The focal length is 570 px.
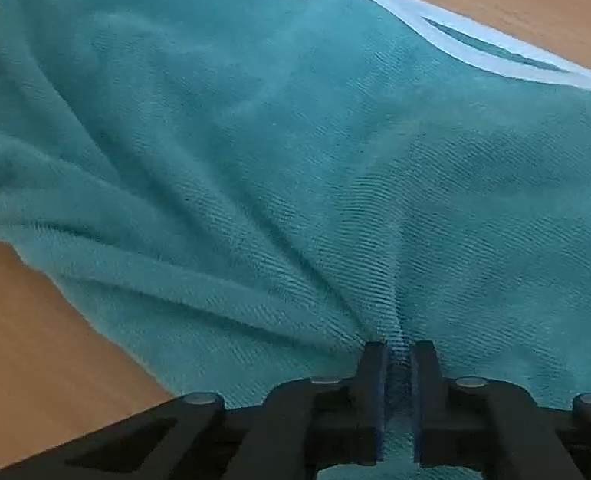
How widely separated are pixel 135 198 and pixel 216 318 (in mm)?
59

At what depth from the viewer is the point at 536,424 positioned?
75 millimetres

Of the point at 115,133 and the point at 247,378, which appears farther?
the point at 115,133

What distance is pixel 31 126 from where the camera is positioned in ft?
0.71

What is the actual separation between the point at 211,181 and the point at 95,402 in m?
0.09

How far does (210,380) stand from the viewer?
0.17 metres

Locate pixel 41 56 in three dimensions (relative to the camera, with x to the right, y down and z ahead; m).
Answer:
(-0.112, -0.076, 0.221)

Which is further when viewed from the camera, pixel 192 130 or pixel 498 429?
pixel 192 130

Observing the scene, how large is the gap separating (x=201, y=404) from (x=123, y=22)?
0.18 m

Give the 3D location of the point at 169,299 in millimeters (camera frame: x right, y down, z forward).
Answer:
(-39, 18, 171)

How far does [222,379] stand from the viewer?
0.543ft

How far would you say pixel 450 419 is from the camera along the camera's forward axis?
3.54 inches

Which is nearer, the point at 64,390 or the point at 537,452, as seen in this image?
the point at 537,452

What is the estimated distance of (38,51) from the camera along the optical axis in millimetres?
221

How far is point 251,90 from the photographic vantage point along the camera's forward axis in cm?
20.0

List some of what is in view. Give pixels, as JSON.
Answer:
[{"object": "towel", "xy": [351, 157]}]

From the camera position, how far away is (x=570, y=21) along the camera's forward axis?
0.685 feet

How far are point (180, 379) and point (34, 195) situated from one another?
89 millimetres
